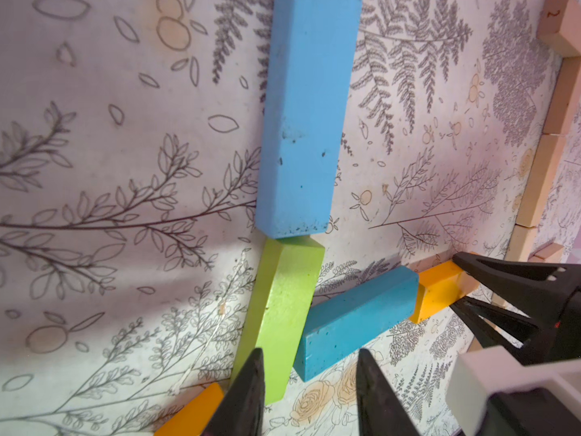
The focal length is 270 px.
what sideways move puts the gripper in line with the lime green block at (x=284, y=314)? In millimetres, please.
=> It comes to 12 millimetres left.
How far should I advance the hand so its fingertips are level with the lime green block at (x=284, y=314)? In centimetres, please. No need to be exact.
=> That'd be 2 centimetres.
